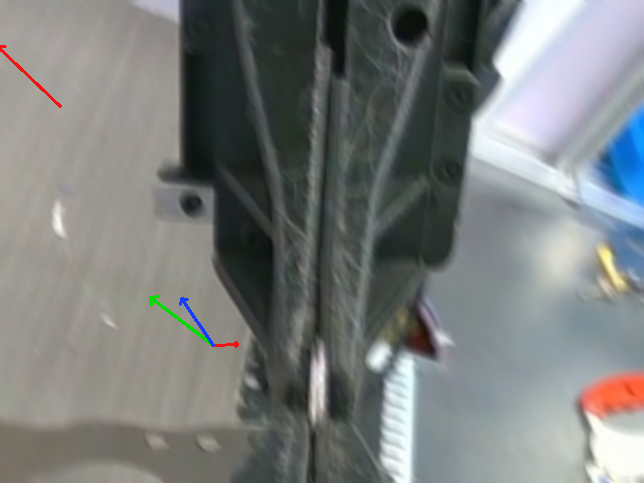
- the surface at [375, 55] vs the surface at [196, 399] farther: the surface at [196, 399]
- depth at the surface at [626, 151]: 93 centimetres
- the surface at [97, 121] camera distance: 69 centimetres
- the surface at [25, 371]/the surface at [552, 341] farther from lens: the surface at [552, 341]
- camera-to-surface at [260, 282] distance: 20 centimetres
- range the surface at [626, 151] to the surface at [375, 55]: 82 centimetres
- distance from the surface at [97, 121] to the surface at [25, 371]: 24 centimetres
